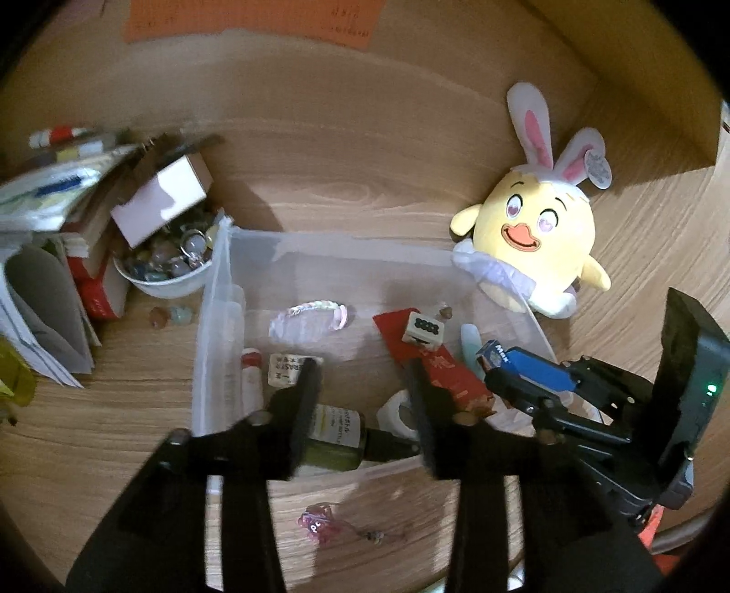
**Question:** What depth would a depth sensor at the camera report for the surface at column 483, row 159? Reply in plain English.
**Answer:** About 29.9 centimeters from the camera.

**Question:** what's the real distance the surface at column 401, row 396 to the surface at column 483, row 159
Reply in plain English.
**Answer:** Just about 29.3 centimeters.

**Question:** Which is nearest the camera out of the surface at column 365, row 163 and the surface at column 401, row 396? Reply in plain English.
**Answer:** That's the surface at column 401, row 396.

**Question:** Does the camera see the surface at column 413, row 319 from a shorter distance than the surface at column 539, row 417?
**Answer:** no

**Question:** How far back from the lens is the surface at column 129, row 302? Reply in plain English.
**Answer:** 18.8 centimeters, roughly.

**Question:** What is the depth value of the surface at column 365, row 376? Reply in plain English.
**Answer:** 22.1 centimeters.

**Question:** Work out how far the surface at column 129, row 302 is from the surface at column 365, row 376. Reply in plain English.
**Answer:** My estimate is 22.4 centimeters.

